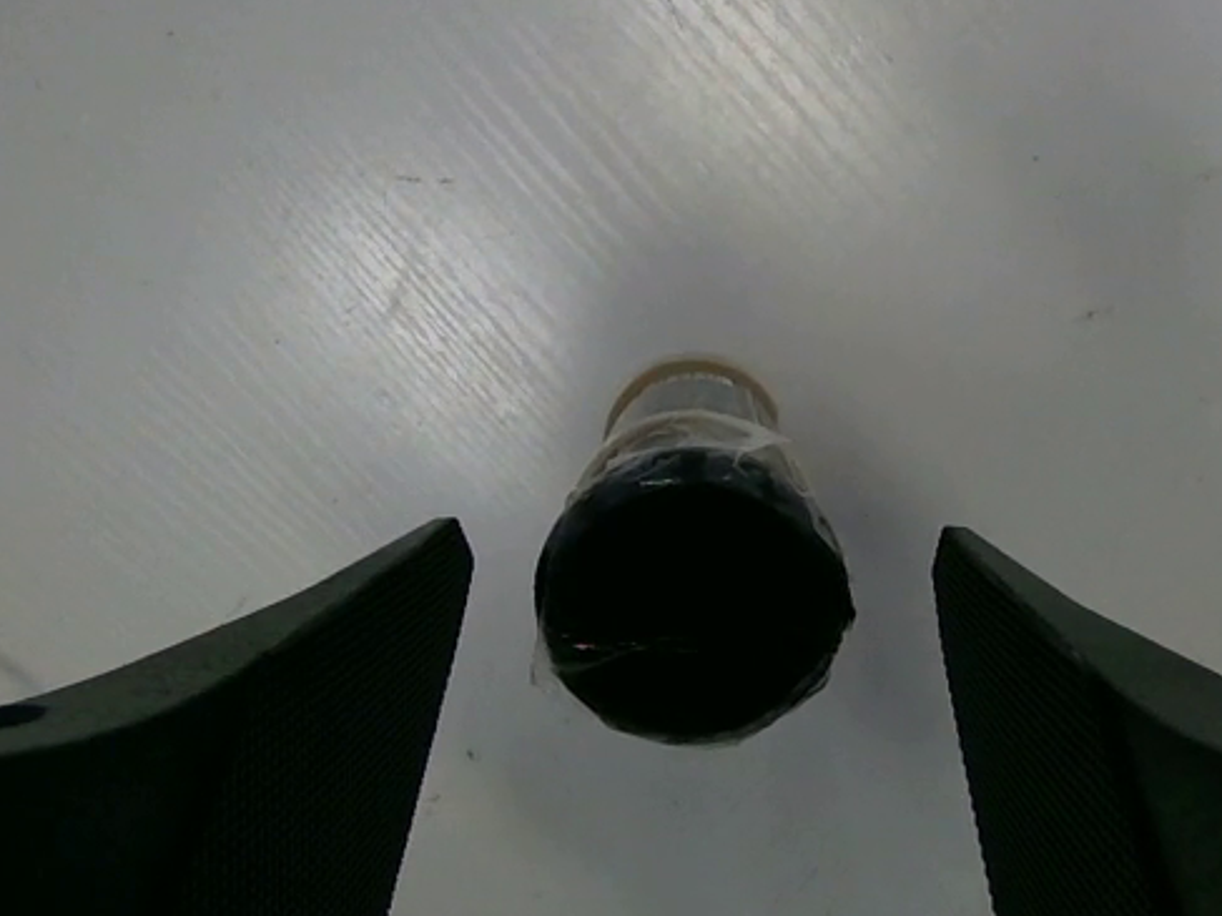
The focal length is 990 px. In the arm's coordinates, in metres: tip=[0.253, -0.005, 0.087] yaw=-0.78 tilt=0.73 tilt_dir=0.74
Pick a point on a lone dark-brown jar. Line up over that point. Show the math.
Lone dark-brown jar: pixel (691, 623)
Going straight down, the gripper lands at: (694, 539)
Gap right in the image ≈ 0.000 m
Gap up in the image ≈ -0.003 m
Image right, in the arm's axes = (cos(yaw), sin(yaw)) = (cos(-0.78), sin(-0.78)) = (0.711, -0.703)
Image up, in the arm's axes = (-sin(yaw), cos(yaw)) = (0.703, 0.711)
Move = gap right · image right + gap up · image up = 0.000 · (0.711, -0.703) + (-0.003) · (0.703, 0.711) = (-0.002, -0.002) m
Goal = tip + move = (0.253, -0.005) + (-0.002, -0.002) = (0.251, -0.007) m
Length of the move = √((-0.002)² + (-0.002)²) = 0.003 m
Lined up already (within 0.02 m)? 0.003 < 0.02, so yes
